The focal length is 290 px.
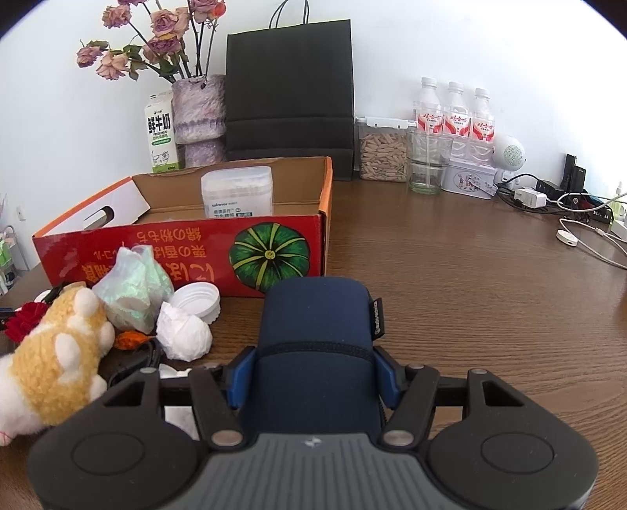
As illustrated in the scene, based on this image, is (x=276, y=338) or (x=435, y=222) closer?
(x=276, y=338)

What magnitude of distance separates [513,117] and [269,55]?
0.549 metres

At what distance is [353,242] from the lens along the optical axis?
0.309m

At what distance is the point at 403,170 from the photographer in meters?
0.513

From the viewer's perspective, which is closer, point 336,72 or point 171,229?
point 171,229

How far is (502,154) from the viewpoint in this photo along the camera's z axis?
1.583 ft

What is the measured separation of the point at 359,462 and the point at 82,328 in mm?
174

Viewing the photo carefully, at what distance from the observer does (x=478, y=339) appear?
185 millimetres

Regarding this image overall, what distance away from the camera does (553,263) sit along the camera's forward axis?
27.5 centimetres

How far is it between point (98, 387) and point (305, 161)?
354 millimetres

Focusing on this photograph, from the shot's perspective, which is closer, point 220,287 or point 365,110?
point 220,287

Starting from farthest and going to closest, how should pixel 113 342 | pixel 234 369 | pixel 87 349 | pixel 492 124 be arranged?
pixel 492 124 → pixel 113 342 → pixel 87 349 → pixel 234 369

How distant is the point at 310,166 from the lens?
14.86 inches

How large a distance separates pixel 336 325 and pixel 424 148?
46.8 cm

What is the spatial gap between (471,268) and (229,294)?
9.04 inches

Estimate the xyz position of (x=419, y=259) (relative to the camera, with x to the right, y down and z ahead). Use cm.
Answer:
(10.5, -2.5, 27.8)

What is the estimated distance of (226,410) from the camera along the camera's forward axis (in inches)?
2.65

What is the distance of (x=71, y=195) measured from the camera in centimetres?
78.1

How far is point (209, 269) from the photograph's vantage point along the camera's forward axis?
0.702 feet

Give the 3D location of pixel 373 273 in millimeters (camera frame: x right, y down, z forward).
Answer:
(53, -9, 258)

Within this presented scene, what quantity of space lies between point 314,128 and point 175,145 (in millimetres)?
332

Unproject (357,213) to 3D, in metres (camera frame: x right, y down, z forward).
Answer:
(0.058, -0.094, 0.381)

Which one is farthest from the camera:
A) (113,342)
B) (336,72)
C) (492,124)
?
(492,124)
